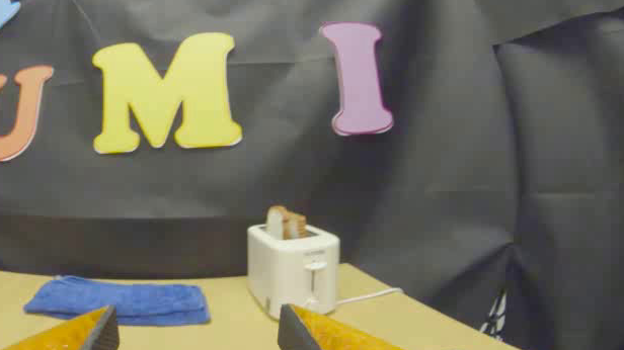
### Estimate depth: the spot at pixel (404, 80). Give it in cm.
Approximately 70.9 cm

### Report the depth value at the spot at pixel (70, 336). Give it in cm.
Approximately 9.1 cm

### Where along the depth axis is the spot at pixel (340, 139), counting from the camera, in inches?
Approximately 27.9 in

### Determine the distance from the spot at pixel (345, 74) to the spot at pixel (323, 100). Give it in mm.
Approximately 86 mm

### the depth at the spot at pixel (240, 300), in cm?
Approximately 59.9 cm

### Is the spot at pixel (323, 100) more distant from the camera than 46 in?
No

